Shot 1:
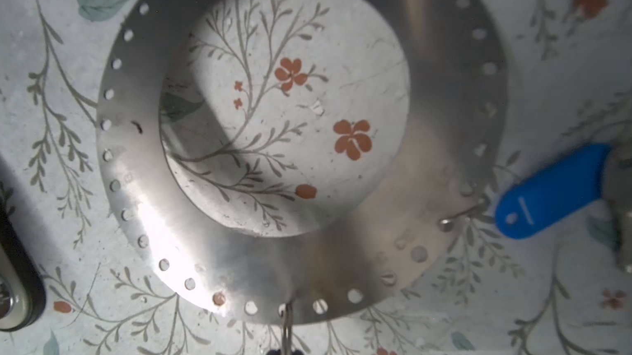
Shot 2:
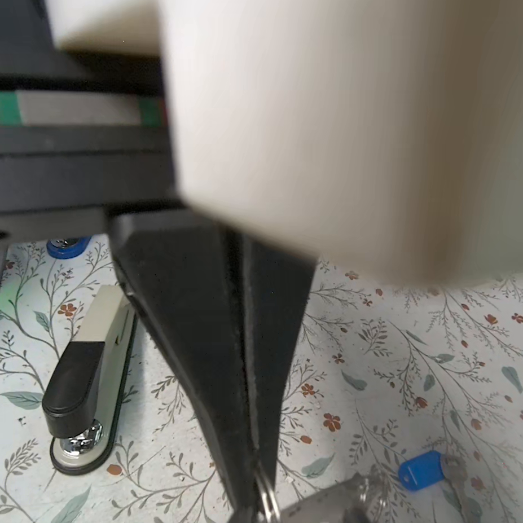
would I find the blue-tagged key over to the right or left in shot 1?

right

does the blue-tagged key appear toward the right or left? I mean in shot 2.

right

